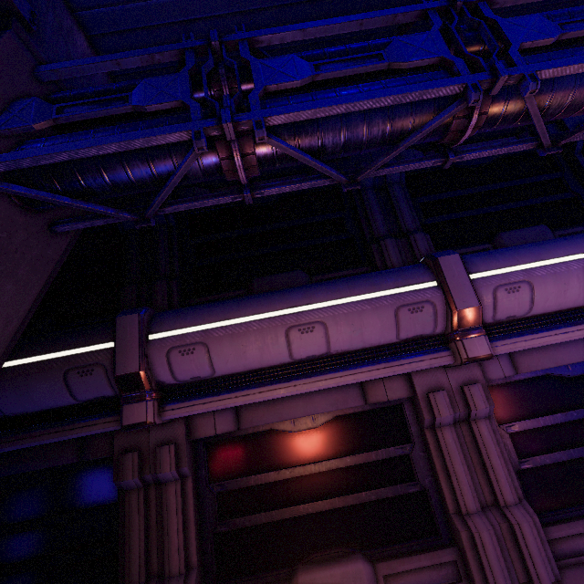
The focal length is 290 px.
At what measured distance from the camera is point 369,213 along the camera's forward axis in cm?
600

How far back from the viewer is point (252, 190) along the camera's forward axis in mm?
3496

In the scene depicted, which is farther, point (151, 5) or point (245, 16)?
point (245, 16)

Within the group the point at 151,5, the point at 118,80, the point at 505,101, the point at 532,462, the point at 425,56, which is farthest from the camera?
the point at 532,462

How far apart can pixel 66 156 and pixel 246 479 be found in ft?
16.5

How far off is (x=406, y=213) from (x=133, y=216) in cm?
495

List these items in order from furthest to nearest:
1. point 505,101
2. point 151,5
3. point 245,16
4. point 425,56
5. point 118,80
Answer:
1. point 118,80
2. point 245,16
3. point 151,5
4. point 505,101
5. point 425,56

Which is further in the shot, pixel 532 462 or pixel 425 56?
pixel 532 462

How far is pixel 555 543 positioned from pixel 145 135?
7472 mm

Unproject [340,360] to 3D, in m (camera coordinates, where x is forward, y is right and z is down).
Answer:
(4.68, 0.78, 1.11)

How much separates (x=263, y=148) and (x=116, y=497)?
592cm

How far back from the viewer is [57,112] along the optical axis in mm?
2791

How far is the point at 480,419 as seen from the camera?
15.4 feet

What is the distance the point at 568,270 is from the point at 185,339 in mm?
5998

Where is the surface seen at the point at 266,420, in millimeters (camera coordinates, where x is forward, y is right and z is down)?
(5070, -436, 2226)

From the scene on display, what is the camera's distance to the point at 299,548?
459 cm

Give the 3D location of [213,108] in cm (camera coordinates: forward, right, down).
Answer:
(294, -80, -185)

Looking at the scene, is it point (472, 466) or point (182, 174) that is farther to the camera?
point (472, 466)

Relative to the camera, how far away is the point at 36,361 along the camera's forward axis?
14.5 feet

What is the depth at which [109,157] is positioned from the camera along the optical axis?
2904 millimetres

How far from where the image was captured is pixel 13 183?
9.55ft

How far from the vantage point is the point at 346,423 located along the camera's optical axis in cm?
514

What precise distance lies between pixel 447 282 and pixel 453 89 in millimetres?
2634
